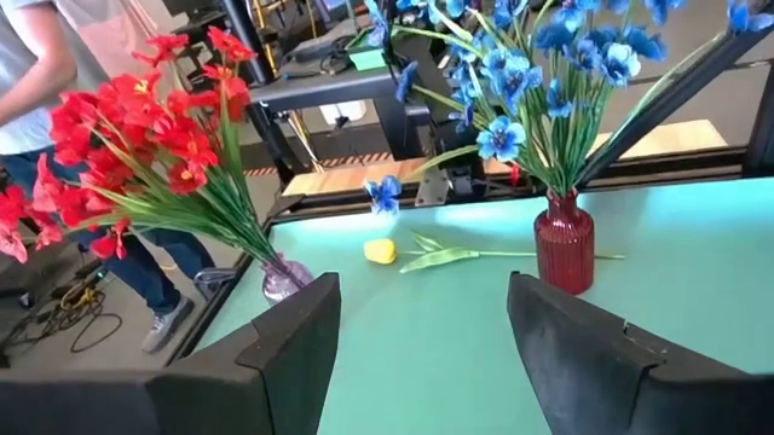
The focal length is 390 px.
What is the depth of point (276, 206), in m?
0.744
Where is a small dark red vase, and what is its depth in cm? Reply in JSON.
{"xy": [562, 222], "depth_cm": 39.1}
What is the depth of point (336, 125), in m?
3.184
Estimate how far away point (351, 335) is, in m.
0.484
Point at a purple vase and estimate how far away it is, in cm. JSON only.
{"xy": [286, 282], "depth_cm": 45.1}
